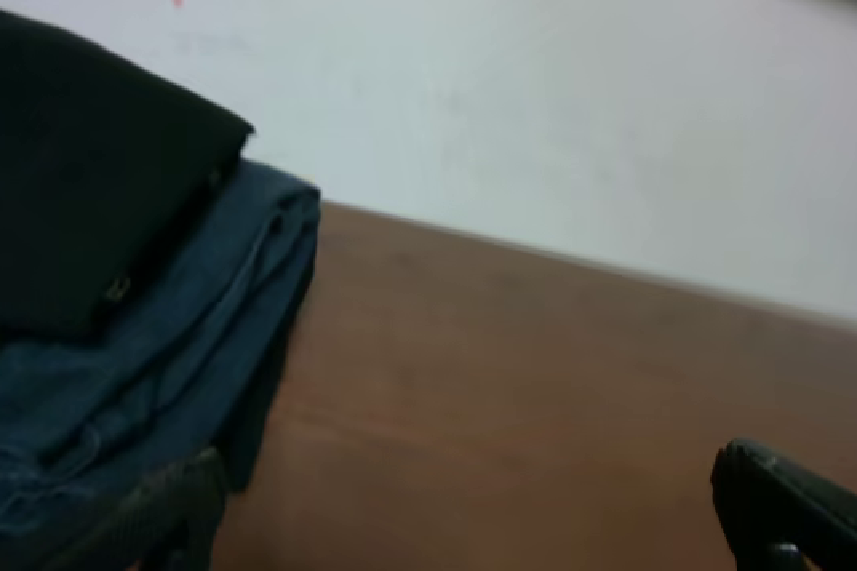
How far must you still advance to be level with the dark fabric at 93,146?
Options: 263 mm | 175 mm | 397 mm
175 mm

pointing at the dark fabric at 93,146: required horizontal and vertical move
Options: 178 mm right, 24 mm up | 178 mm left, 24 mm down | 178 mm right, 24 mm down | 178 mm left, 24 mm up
178 mm left, 24 mm up

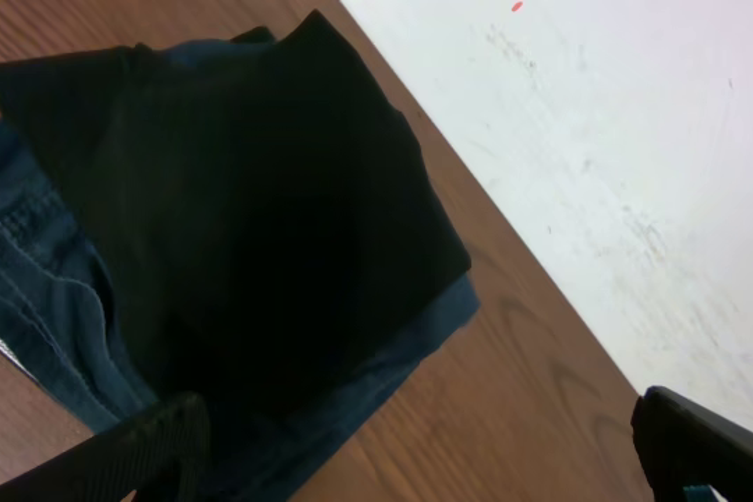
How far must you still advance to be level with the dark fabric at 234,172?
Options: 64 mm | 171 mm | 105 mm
171 mm

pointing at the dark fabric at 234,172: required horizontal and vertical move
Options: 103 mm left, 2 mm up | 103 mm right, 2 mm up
103 mm left, 2 mm up

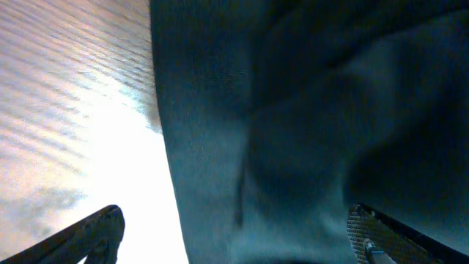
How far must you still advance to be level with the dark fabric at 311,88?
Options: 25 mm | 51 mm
51 mm

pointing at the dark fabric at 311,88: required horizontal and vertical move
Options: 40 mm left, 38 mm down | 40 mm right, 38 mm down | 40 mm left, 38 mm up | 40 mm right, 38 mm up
40 mm right, 38 mm up

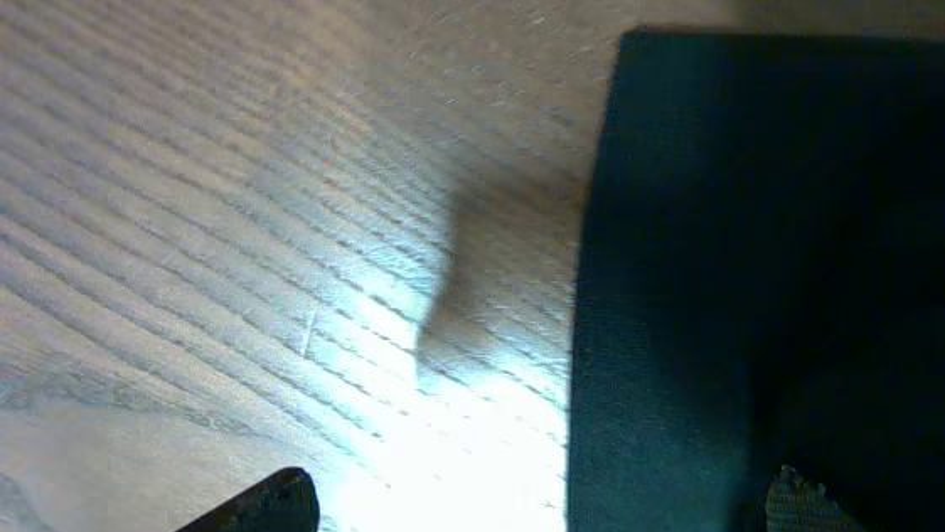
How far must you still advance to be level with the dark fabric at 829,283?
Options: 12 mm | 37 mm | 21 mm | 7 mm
37 mm

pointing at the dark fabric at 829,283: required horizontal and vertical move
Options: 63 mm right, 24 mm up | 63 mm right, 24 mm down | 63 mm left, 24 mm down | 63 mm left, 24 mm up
63 mm right, 24 mm up

